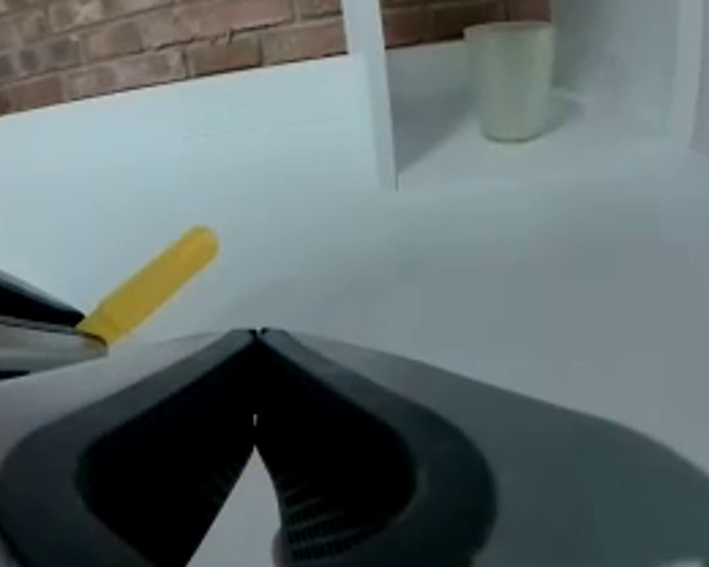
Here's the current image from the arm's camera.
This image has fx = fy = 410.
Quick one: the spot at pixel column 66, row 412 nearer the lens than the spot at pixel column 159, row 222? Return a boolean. true
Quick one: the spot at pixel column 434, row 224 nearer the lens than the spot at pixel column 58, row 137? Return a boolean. true
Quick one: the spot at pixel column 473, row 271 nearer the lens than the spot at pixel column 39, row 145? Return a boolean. true
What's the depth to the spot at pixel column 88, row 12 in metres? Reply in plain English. 0.442 m.
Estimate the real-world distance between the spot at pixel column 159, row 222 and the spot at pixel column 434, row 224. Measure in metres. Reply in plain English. 0.226 m or so.
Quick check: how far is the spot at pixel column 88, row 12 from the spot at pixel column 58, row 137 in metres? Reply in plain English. About 0.208 m apart.
